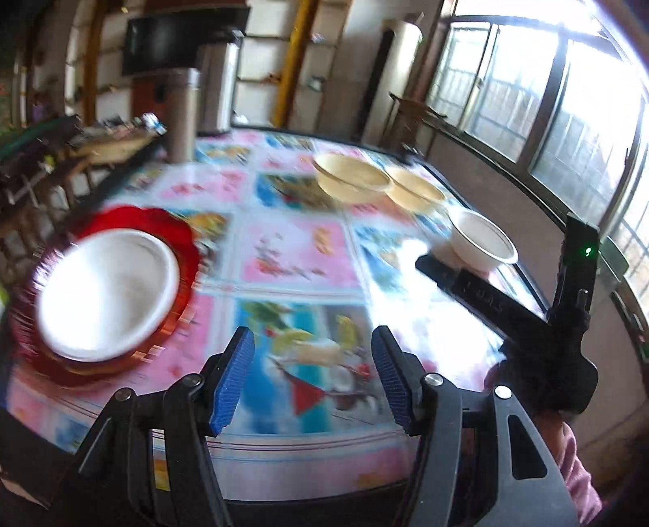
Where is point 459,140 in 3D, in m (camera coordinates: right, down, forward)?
(1.004, -0.856, 1.327)

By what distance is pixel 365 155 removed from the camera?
0.672 m

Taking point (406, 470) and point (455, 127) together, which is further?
point (455, 127)

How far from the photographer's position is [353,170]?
458 millimetres

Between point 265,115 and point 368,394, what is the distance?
2.531 meters

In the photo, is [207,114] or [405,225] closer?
[405,225]

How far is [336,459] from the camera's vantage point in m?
0.143

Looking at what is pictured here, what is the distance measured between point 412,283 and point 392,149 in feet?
5.589

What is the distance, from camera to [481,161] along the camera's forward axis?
115.1 centimetres

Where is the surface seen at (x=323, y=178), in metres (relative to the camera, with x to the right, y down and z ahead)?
(0.018, -0.138, 0.378)

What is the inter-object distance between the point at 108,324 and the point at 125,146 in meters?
2.397

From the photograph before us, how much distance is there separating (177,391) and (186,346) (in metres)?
0.131

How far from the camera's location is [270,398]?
0.560 feet

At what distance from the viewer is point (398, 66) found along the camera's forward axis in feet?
4.841

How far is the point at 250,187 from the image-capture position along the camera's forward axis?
15.27 inches

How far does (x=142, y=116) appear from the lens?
173.5 centimetres

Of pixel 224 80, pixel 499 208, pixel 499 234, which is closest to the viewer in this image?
pixel 499 234

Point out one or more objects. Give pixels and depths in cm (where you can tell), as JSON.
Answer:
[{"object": "white bowl", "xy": [109, 292]}, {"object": "table", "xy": [292, 260], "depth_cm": 28.7}, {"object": "pink sleeve", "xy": [575, 483]}]
